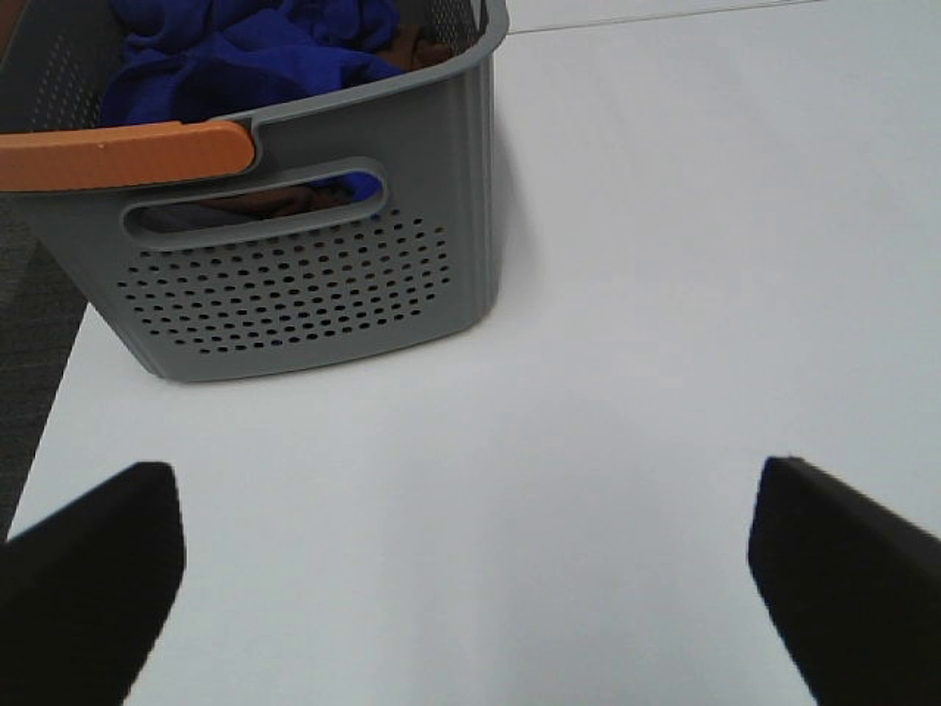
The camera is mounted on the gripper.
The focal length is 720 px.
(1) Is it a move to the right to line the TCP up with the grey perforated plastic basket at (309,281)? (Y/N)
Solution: N
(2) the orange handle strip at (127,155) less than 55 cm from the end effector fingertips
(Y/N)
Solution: Y
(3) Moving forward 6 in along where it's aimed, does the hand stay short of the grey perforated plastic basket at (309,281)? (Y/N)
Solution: Y
